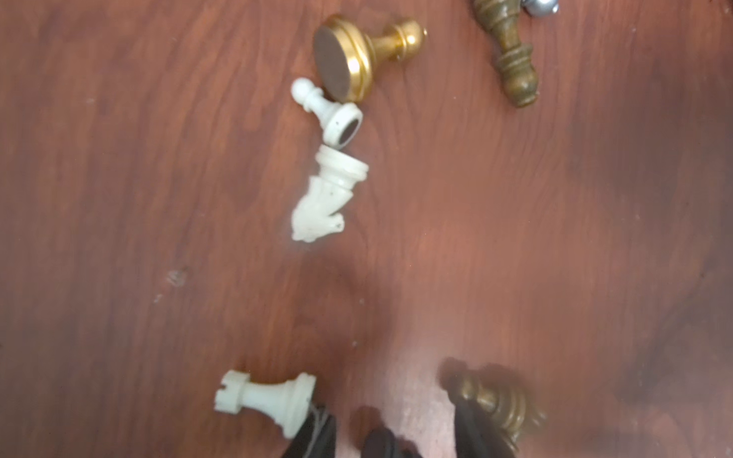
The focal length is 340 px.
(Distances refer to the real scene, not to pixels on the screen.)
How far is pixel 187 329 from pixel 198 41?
0.290 feet

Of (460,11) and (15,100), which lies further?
(460,11)

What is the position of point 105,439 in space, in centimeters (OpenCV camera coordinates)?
(-7.9, 6.0, 11.3)

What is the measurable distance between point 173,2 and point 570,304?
18.5 cm

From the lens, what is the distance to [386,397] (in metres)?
0.13

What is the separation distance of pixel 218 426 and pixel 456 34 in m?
0.16

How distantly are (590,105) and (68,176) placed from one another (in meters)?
0.20

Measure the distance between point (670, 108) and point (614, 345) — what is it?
4.48 inches

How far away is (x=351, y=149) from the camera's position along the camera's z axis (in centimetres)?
12.5

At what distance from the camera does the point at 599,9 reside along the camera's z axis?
143 mm

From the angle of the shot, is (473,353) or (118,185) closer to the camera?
(118,185)

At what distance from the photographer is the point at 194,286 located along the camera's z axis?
0.12 meters

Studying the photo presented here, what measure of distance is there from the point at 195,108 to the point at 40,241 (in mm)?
57

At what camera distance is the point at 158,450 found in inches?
4.52

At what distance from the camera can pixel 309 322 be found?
0.12 m

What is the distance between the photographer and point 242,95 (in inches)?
4.64

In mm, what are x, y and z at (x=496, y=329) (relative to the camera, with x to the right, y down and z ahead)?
(55, 39, 135)

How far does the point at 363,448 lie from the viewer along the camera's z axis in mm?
122

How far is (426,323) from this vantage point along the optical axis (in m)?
0.13

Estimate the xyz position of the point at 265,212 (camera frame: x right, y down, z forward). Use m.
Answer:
(-0.034, -0.006, 0.120)
